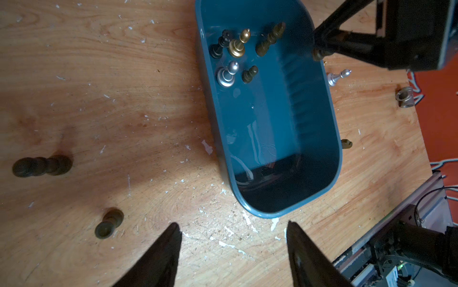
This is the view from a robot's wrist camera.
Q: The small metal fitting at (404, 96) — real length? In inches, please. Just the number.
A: 2.0
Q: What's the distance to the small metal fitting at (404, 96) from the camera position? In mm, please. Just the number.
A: 415
